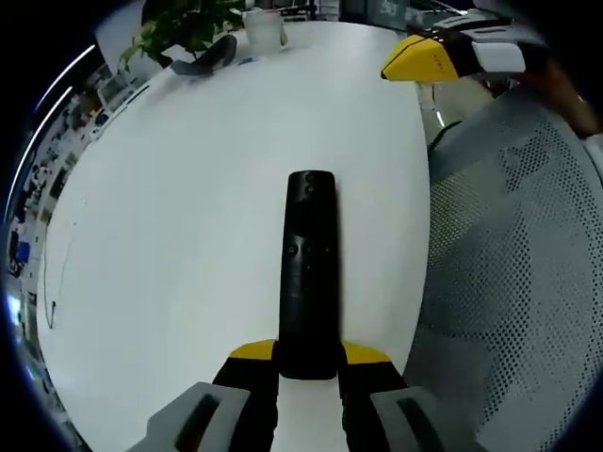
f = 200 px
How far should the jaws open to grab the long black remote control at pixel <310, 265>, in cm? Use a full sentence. From the image, the width of the long black remote control at pixel <310, 265> is estimated at 3.6 centimetres.
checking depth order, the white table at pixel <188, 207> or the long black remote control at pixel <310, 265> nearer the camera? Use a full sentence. In this photo, of the white table at pixel <188, 207> and the long black remote control at pixel <310, 265>, the one closer to the camera is the long black remote control.
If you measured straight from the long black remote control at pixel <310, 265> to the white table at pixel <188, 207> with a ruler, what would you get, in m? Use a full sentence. Measured in 3D, the distance from the long black remote control at pixel <310, 265> to the white table at pixel <188, 207> is 0.136 metres.
